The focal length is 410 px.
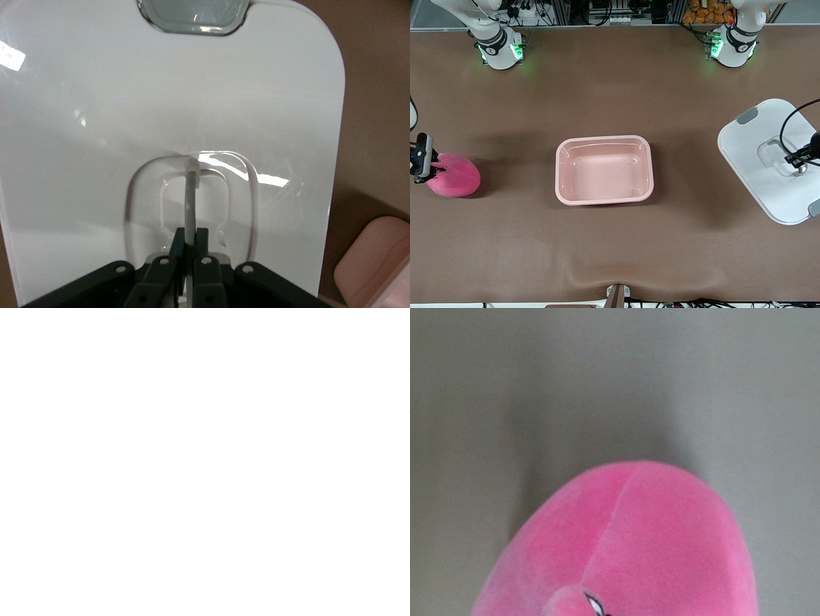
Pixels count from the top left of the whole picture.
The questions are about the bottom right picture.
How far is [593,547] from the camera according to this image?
0.580 feet

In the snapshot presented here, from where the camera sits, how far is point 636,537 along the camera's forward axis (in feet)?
0.583

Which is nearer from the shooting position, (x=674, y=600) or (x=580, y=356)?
(x=674, y=600)

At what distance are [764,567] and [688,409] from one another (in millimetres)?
136

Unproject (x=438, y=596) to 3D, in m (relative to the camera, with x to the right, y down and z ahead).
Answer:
(-0.148, 0.112, 0.333)

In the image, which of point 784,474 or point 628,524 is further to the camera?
point 784,474

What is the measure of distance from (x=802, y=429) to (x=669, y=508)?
177 mm

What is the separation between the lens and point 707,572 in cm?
17.7

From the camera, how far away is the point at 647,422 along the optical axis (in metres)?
0.328

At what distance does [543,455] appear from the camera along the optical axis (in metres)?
0.334

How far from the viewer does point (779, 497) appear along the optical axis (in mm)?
313

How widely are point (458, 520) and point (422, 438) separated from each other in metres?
0.077

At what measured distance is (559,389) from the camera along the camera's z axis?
338 mm

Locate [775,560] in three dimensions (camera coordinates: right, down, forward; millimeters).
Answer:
(123, 75, 309)

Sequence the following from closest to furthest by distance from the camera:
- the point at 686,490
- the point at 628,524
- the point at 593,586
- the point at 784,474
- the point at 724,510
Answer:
the point at 593,586 → the point at 628,524 → the point at 686,490 → the point at 724,510 → the point at 784,474

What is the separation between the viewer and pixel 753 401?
0.321 m

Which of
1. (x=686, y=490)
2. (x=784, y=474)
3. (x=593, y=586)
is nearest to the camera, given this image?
(x=593, y=586)

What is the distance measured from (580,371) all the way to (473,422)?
0.099 meters

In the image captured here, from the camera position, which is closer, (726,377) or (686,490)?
(686,490)

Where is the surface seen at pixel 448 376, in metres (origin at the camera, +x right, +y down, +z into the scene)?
(-0.141, -0.072, 0.348)

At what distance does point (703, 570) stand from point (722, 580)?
0.011 m

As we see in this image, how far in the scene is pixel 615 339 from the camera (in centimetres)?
33.7

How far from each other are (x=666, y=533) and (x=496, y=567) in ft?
0.290
